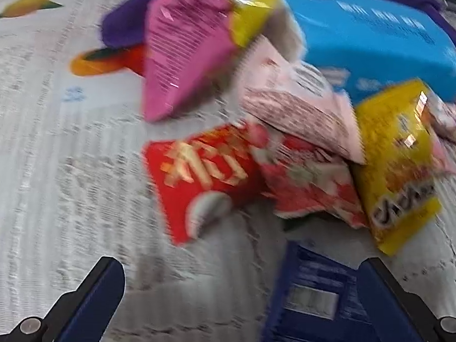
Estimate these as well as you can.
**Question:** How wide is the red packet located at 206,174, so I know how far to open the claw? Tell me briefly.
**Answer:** I'd put it at 4.8 cm.

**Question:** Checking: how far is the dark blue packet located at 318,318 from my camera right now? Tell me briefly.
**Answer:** Looks like 12.0 cm.

